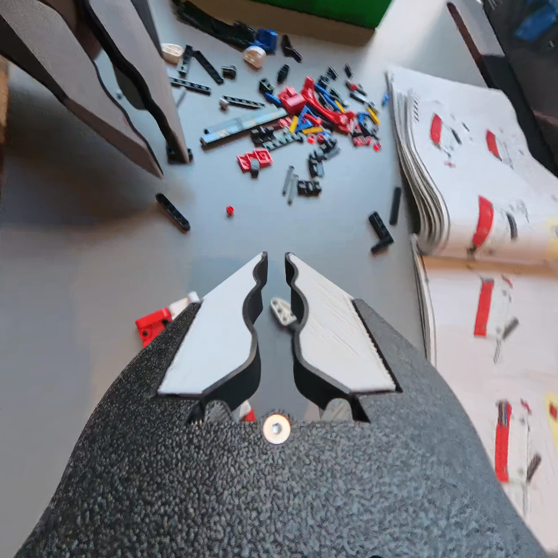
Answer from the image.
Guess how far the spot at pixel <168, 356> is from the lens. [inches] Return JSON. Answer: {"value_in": 2.9}
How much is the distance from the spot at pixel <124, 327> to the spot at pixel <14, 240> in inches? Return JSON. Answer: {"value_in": 4.2}
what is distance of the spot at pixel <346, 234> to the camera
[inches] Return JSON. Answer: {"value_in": 9.3}
